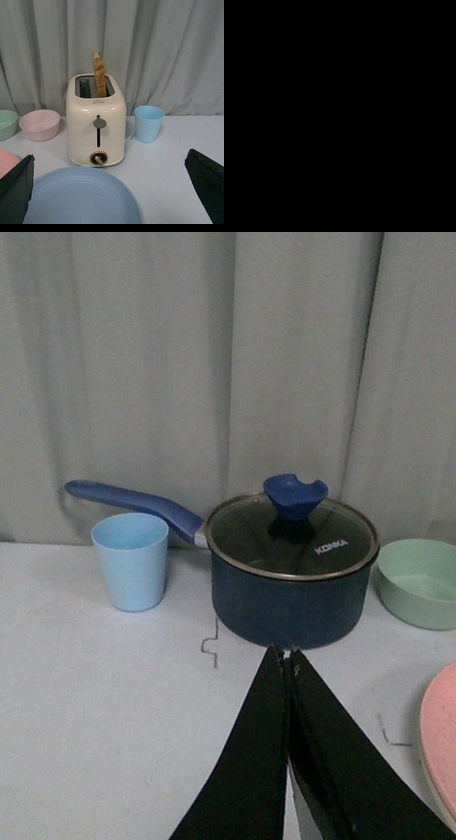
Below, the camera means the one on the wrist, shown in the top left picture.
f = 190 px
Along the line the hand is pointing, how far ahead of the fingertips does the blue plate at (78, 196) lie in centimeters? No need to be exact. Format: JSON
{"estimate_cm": 16}
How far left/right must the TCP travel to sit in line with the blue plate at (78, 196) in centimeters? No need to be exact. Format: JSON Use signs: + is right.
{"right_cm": -3}
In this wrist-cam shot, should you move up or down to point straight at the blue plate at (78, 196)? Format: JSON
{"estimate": "down"}
